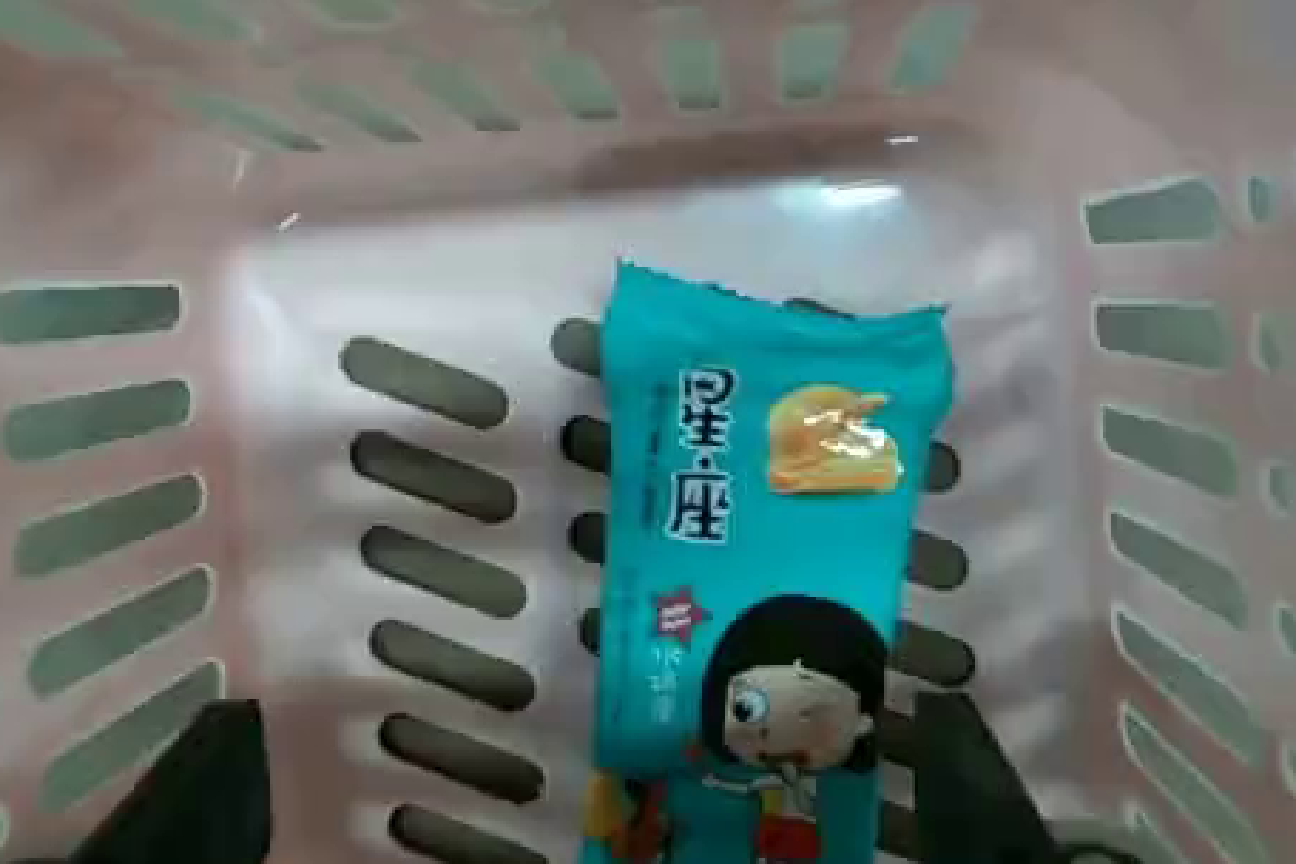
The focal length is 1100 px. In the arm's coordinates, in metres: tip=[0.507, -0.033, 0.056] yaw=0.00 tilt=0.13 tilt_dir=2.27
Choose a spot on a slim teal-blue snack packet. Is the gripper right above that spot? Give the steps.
Slim teal-blue snack packet: at (754, 638)
Spot straight below the gripper: (613, 666)
Gap right in the image ≈ 0.022 m
Gap up in the image ≈ 0.005 m
Image right, in the arm's axes = (cos(yaw), sin(yaw)) = (cos(0.00), sin(0.00)) = (1.000, 0.000)
Image up, in the arm's axes = (-sin(yaw), cos(yaw)) = (0.000, 1.000)
Move = gap right × image right + gap up × image up = 0.022 × (1.000, 0.000) + 0.005 × (0.000, 1.000) = (0.022, 0.005) m
Target = tip + move = (0.507, -0.033) + (0.022, 0.005) = (0.529, -0.028) m
Length of the move = √(0.022² + 0.005²) = 0.023 m
Lined up (within 0.02 m)? 0.023 ≥ 0.02, so no
